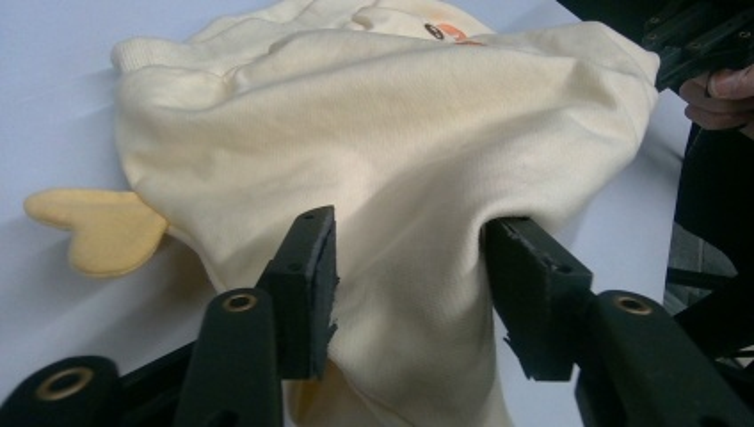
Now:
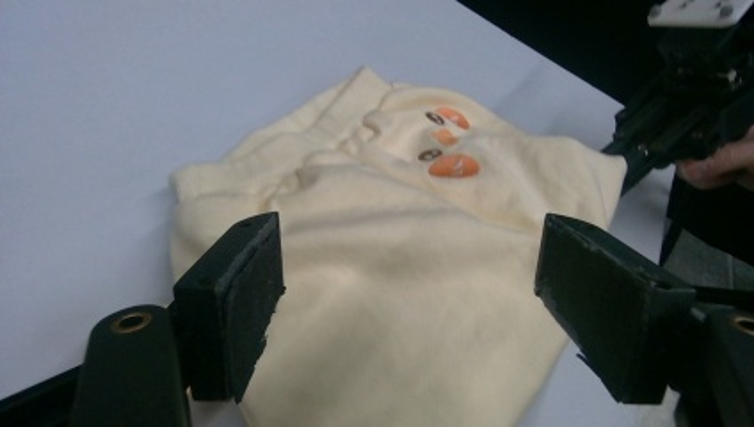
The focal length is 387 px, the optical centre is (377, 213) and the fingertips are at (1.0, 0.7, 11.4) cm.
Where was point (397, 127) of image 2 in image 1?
[393, 26]
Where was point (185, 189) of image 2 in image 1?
[130, 62]
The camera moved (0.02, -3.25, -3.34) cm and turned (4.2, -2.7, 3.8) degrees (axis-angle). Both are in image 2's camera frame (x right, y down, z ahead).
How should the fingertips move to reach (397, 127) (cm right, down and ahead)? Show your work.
In image 1: (393, 26)
Lens distortion: small
With the camera's turn undone = (393, 26) rotated by (-4.2, 2.7, -3.8) degrees = (399, 58)
Disparity in y = 58 - 127 = -69 px
Pixels from centre = 58 - 213 = -155 px
Depth = (focal length * move down - pixels from centre * move ahead) / disparity = (387 * (-3.25) - (-155) * (-3.34)) / (-69) = (-1257.75 - 517.7) / (-69) = -1775.45 / (-69) = 25.7 cm
Right of the camera = (x - centre x) * depth / focal length = (397 - 377) * 25.7 / 387 = 1.3 cm
Down from the camera = (y - centre y) * depth / focal length = (127 - 213) * 25.7 / 387 = -5.7 cm
Offset = (right, down, depth) - fingertips = (1.3, -5.7, 25.7) - (1.0, 0.7, 11.4) = (0.3, -6.4, 14.3) cm
Would closing now pinch that exact spot? no
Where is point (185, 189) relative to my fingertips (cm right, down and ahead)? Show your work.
In image 1: (130, 62)
Lens distortion: small
With the camera's turn undone = (130, 62) rotated by (-4.2, 2.7, -3.8) degrees = (152, 113)
Disparity in y = 113 - 189 = -76 px
Pixels from centre = 113 - 213 = -100 px
Depth = (focal length * move down - pixels from centre * move ahead) / disparity = (387 * (-3.25) - (-100) * (-3.34)) / (-76) = (-1257.75 - 334) / (-76) = -1591.75 / (-76) = 20.9 cm
Right of the camera = (x - centre x) * depth / focal length = (185 - 377) * 20.9 / 387 = -10.4 cm
Down from the camera = (y - centre y) * depth / focal length = (189 - 213) * 20.9 / 387 = -1.3 cm
Offset = (right, down, depth) - fingertips = (-10.4, -1.3, 20.9) - (1.0, 0.7, 11.4) = (-11.4, -2.0, 9.5) cm
Would closing now pinch that exact spot? no
